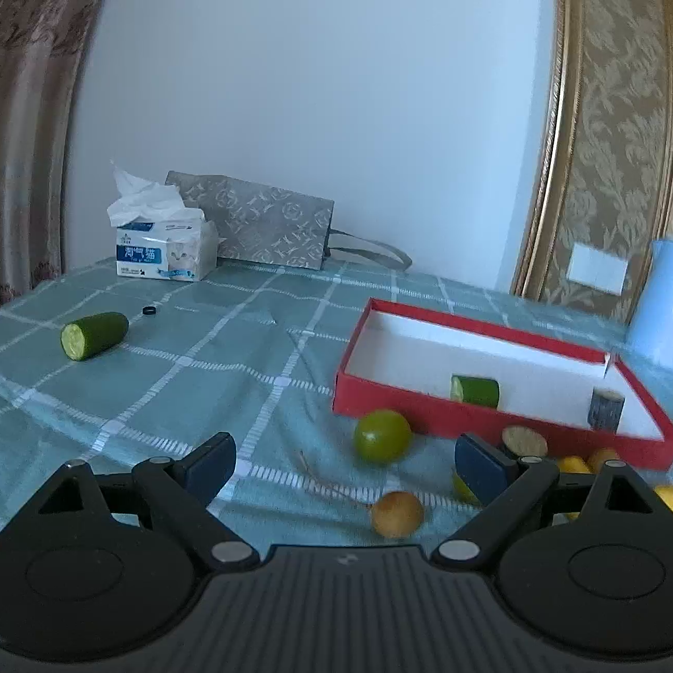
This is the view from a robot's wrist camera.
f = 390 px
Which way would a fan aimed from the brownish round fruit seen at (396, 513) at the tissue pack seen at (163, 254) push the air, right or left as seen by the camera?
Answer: Left.
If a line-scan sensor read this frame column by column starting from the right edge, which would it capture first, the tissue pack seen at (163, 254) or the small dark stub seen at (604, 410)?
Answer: The small dark stub.
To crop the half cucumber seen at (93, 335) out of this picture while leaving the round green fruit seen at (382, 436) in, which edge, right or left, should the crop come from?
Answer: Left.
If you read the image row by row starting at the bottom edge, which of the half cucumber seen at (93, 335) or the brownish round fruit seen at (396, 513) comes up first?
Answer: The brownish round fruit.
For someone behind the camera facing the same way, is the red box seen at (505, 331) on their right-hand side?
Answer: Yes.
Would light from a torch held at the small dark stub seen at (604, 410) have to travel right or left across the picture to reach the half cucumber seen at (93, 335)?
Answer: Left.
